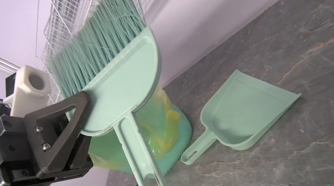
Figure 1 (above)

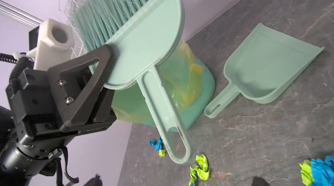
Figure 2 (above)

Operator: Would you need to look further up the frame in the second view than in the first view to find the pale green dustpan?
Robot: yes
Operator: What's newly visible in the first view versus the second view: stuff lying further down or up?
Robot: up
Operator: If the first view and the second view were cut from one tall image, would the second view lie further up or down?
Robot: down
